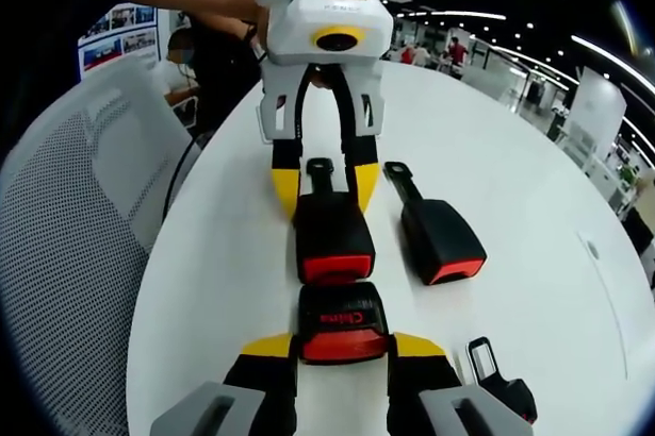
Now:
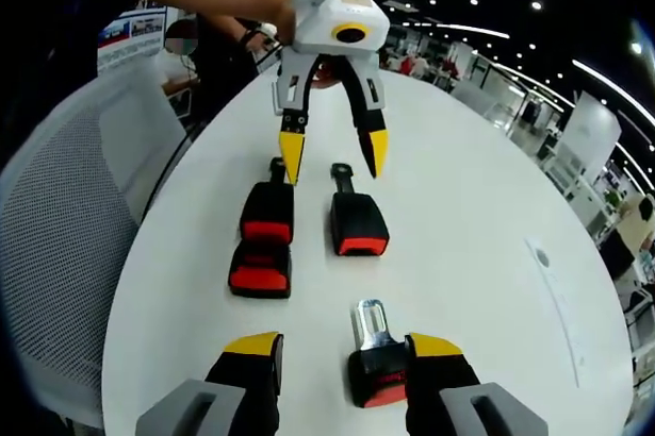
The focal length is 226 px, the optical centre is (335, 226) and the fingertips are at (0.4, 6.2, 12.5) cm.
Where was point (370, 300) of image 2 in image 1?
[477, 340]
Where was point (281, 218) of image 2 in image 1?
[353, 247]
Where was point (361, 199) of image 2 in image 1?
[437, 207]
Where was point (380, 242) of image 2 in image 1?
[477, 264]
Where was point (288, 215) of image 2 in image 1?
[362, 242]
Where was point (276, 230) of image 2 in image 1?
[350, 264]
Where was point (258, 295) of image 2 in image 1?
[347, 362]
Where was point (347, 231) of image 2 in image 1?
[441, 254]
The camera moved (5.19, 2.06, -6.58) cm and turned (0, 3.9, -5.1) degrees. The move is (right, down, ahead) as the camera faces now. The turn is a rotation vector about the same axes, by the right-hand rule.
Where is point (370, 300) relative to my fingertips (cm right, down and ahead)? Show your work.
In image 1: (477, 340)
Lens distortion: too large to triangulate
Depth ≈ 20.3 cm
Right of the camera ≈ 3.3 cm
Down from the camera ≈ 7.0 cm
From the fingertips = (right, down, depth) − fingertips = (3.3, 7.0, 20.3) − (0.4, 6.2, 12.5) = (2.9, 0.8, 7.8) cm
Would the fingertips close on that exact spot? no
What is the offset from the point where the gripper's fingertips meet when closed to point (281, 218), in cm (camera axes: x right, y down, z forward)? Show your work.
In image 1: (353, 247)
Lens distortion: small
With the camera's turn undone = (353, 247) rotated by (0, -3.9, 5.1) degrees = (336, 248)
Parallax in x = 336 − 281 = 55 px
Pixels from centre = 336 − 335 = 1 px
Depth = (focal length × move right − pixels from centre × move ahead) / parallax = (226 × 5.19 − 1 × (-6.58)) / 55 = (1172.94 − (-6.58)) / 55 = 1179.52 / 55 = 21.4 cm
Right of the camera = (x − centre x) × depth / focal length = (281 − 335) × 21.4 / 226 = -5.1 cm
Down from the camera = (y − centre y) × depth / focal length = (218 − 226) × 21.4 / 226 = -0.8 cm
From the fingertips = (right, down, depth) − fingertips = (-5.1, -0.8, 21.4) − (0.4, 6.2, 12.5) = (-5.5, -7.0, 8.9) cm
Would the fingertips close on that exact spot? no
